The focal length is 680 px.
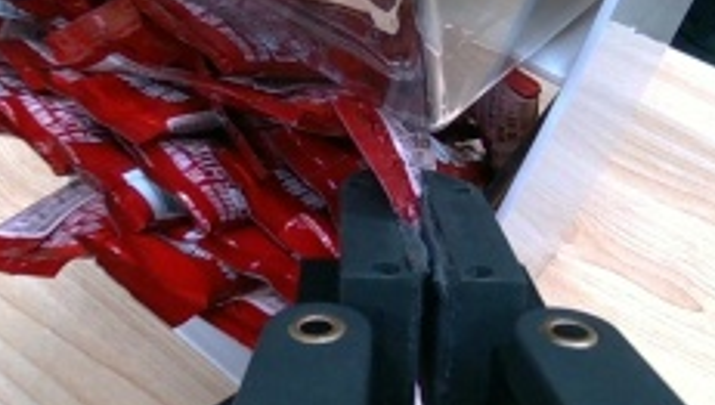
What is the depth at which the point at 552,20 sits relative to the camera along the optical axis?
4.60 inches

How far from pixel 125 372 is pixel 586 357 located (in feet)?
0.563

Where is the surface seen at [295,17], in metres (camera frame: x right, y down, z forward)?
(-0.010, -0.030, 0.107)

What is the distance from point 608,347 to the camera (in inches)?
2.78

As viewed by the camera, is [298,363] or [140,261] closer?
[298,363]

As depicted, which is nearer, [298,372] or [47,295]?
[298,372]

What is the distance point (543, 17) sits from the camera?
0.377 ft

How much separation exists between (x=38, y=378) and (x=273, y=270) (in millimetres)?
117

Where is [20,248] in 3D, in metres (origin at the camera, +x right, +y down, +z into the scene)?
(-0.062, 0.008, 0.122)

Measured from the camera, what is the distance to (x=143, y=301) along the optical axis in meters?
0.112

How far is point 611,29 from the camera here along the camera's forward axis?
0.386ft

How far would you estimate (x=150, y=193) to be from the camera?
5.26 inches

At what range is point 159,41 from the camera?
0.122m

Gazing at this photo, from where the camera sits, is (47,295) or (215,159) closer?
(215,159)

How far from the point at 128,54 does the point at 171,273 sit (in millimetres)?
42

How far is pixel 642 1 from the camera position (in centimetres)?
12.8

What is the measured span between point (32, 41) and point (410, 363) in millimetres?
123

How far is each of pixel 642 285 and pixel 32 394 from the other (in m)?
0.216

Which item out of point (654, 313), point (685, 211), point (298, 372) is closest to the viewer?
point (298, 372)

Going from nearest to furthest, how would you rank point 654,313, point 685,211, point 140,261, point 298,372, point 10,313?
point 298,372 < point 140,261 < point 10,313 < point 654,313 < point 685,211

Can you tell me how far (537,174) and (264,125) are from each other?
0.052 metres

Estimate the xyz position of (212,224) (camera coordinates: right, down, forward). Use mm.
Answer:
(-28, 4, 129)

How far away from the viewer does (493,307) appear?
0.080 meters
